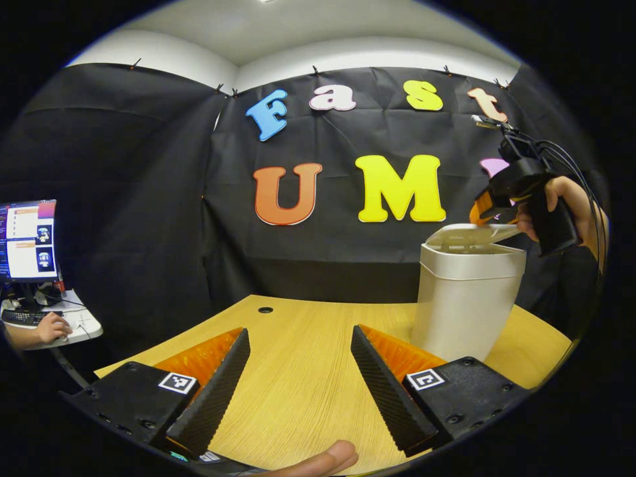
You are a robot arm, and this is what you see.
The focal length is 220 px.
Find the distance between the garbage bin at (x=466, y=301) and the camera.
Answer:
About 10.4 in
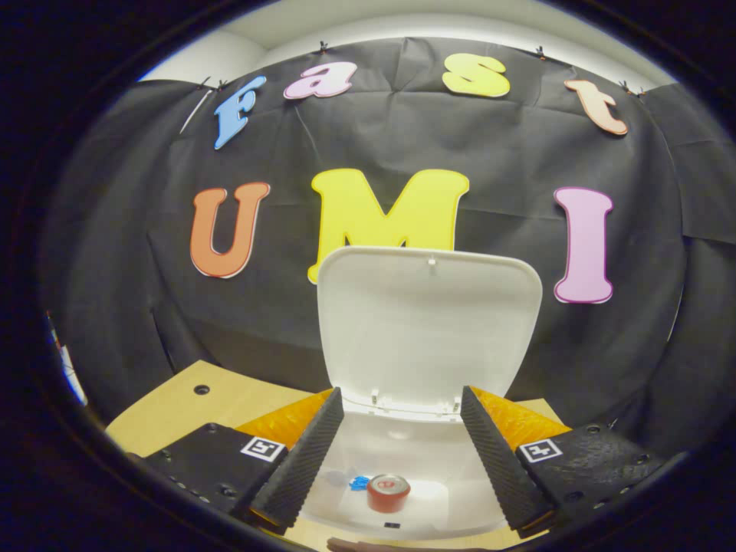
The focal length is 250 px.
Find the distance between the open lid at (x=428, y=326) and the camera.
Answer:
About 8.0 in
